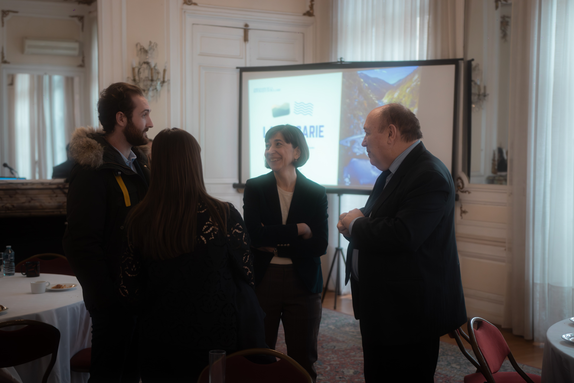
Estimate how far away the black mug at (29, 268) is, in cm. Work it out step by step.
Edge pixels: (20, 268), (39, 268)
True size ≈ 12.2 cm
Size in the image = 39 − 20 = 19 px
Focal length ≈ 420 px
Distance from the camera = focal length × true size ÷ size in the image = 420 × 12.2 ÷ 19 = 269.7 cm
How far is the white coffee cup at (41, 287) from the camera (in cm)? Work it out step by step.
Edge pixels: (30, 285), (49, 283)
True size ≈ 10.5 cm
Size in the image = √((49 − 30)² + (285 − 283)²) = 19 px
Distance from the camera = focal length × true size ÷ size in the image = 420 × 10.5 ÷ 19 = 232.1 cm
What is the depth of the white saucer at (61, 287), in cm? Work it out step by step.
Edge pixels: (46, 288), (76, 286)
True size ≈ 16.8 cm
Size in the image = √((76 − 46)² + (288 − 286)²) = 30 px
Distance from the camera = focal length × true size ÷ size in the image = 420 × 16.8 ÷ 30 = 235.2 cm
